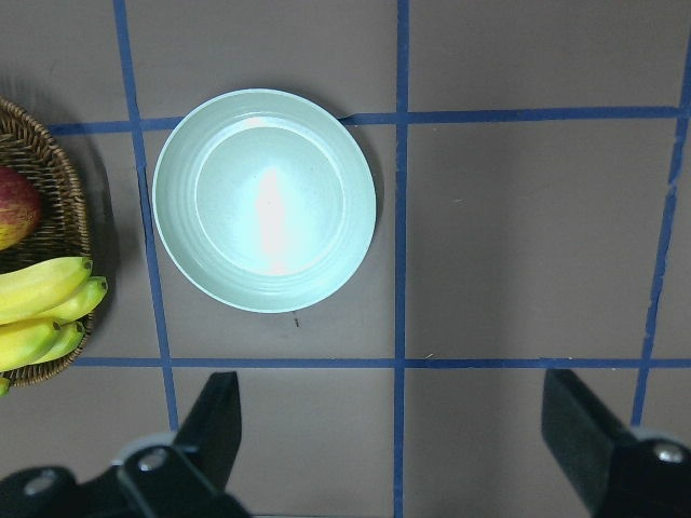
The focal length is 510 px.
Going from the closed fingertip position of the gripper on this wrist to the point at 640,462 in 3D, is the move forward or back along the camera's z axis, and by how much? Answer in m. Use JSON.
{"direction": "back", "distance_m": 0.062}

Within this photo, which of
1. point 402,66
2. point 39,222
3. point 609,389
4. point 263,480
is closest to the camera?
point 402,66

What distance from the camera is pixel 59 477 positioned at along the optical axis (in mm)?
95

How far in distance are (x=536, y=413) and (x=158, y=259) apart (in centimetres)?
40.6

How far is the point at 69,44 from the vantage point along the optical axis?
434 millimetres

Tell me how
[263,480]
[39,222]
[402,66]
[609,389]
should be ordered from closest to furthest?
[402,66]
[39,222]
[609,389]
[263,480]

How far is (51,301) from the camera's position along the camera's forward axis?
1.326 feet

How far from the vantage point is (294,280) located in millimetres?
472

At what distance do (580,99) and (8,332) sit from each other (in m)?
0.515

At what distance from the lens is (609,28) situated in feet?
1.347

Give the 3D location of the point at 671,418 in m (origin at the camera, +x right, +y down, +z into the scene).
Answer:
(0.320, 0.163, 0.508)

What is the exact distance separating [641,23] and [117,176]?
0.470 metres

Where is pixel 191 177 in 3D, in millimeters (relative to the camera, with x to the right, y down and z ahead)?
(-145, -71, 450)

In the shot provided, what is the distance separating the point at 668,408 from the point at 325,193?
0.404 metres

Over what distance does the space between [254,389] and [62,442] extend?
23.0 centimetres

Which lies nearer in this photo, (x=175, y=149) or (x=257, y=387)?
(x=175, y=149)

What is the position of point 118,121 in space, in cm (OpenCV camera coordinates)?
(-21.1, -12.2, 45.0)

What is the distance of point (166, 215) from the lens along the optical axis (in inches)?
17.71

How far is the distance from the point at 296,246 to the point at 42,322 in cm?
22.2

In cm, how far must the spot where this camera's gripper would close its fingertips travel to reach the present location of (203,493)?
8.4

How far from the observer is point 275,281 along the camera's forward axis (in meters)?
0.474

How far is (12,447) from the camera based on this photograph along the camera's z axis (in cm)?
55.7

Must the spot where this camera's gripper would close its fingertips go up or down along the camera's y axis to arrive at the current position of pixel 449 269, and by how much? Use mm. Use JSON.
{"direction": "up", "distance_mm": 28}

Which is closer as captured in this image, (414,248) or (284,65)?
(284,65)

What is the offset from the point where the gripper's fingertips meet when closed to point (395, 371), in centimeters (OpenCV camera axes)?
(3.0, 7.6, 34.9)

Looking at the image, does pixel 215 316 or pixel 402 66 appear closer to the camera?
pixel 402 66

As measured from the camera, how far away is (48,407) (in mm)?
540
